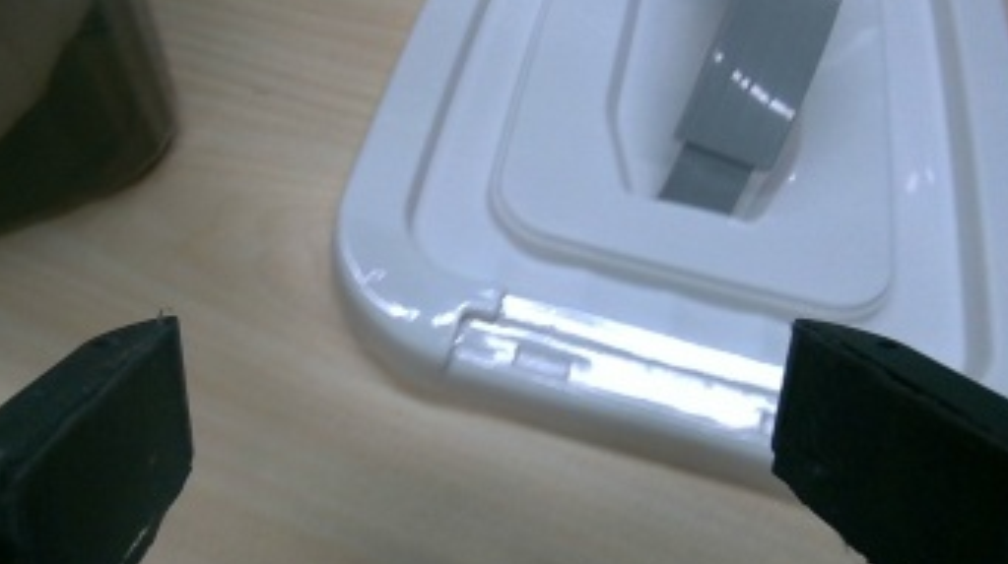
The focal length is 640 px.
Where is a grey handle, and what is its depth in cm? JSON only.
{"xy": [764, 57], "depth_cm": 14.9}
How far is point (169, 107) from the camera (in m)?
0.19
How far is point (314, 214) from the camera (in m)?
0.17
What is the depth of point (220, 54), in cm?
20.3
